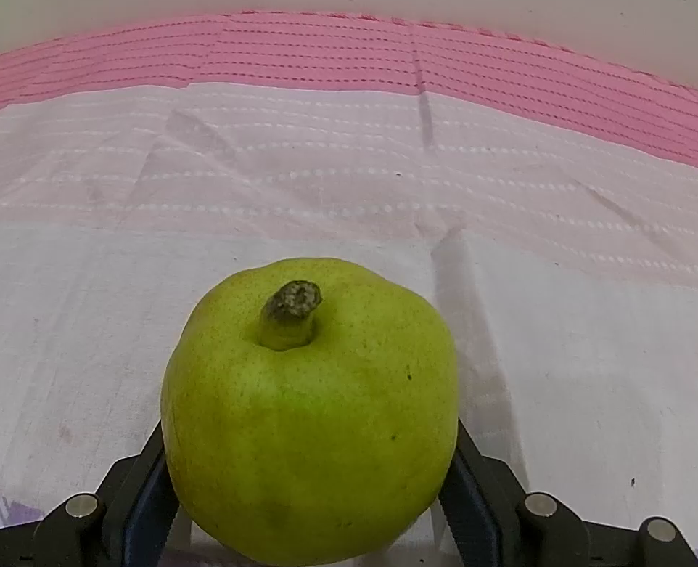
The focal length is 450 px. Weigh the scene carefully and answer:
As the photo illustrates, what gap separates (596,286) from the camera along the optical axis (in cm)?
16.0

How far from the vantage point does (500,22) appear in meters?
0.33

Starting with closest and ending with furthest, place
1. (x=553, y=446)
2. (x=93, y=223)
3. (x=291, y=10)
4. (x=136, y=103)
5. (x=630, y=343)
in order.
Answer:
(x=553, y=446)
(x=630, y=343)
(x=93, y=223)
(x=136, y=103)
(x=291, y=10)

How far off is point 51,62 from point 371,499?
407mm

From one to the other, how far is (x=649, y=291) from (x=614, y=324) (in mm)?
33

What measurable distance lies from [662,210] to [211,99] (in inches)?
10.24

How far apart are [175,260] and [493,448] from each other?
0.12m

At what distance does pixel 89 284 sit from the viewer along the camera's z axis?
0.475ft

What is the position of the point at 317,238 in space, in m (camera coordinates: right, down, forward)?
(-0.012, -0.017, 0.165)

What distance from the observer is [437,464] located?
80mm

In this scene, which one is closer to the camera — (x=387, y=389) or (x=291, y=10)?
(x=387, y=389)

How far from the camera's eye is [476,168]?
0.20 m

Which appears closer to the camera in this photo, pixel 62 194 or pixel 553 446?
pixel 553 446

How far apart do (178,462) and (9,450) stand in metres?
0.08

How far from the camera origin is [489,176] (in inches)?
7.72

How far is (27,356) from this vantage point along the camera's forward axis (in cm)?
12.3

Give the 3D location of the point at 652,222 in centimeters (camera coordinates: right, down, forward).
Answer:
(15.9, -3.3, 19.3)

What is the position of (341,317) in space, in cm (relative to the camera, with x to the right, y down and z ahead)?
(-0.1, 0.6, 7.6)

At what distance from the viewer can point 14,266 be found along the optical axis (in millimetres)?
147

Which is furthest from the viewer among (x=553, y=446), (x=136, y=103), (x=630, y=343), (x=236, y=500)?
(x=136, y=103)

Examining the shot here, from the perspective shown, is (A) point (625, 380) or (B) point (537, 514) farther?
(A) point (625, 380)

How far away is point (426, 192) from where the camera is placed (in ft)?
0.61

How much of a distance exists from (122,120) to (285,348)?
212 mm
